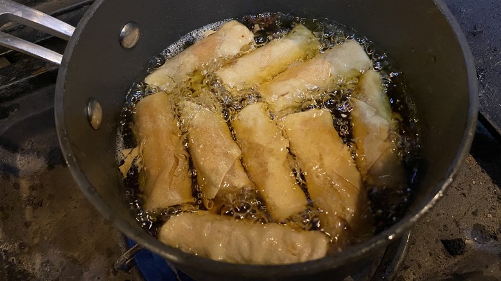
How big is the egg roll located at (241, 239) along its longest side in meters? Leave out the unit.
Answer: 0.096
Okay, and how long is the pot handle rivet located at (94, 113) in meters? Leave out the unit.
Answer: 0.021
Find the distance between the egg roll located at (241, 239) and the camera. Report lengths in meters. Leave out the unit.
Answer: 0.324
